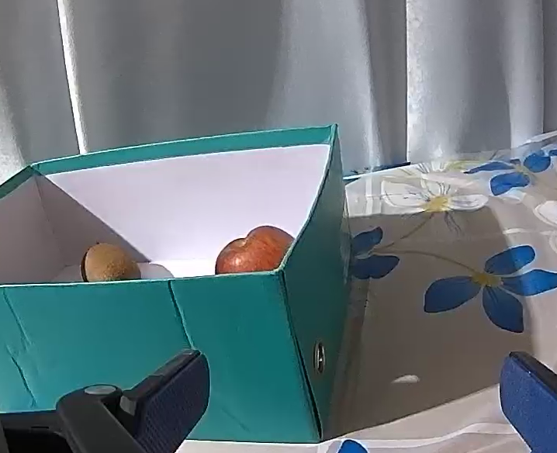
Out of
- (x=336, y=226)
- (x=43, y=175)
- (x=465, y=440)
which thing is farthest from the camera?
(x=43, y=175)

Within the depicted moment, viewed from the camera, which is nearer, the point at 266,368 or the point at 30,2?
the point at 266,368

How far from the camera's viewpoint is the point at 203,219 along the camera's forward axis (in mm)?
487

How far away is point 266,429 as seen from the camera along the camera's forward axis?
0.30 meters

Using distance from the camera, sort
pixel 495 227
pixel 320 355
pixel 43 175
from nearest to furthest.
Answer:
pixel 320 355 < pixel 495 227 < pixel 43 175

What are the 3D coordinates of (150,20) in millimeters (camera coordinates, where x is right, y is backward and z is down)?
(-128, -532, -199)

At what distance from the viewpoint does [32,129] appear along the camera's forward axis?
56.6 cm

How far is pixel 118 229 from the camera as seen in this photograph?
0.51 meters

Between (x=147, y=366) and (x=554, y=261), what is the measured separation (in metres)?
0.30

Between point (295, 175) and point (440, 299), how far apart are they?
0.479 ft

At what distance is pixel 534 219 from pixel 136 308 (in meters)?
0.35

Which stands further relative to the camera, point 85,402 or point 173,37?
point 173,37

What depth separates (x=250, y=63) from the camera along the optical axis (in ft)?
1.88

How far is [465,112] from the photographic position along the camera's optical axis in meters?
0.58

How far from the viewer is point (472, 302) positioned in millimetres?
383

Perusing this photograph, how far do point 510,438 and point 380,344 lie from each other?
4.45 inches

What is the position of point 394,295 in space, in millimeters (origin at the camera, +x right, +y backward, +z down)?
(83, -409, 50)

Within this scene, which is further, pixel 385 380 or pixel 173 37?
pixel 173 37

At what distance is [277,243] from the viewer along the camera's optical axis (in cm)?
39.6

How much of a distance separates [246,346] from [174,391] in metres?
0.16

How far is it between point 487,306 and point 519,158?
255mm

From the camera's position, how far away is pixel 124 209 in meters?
0.50

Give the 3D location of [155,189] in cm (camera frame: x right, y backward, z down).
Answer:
(-10.5, -48.4, -3.1)
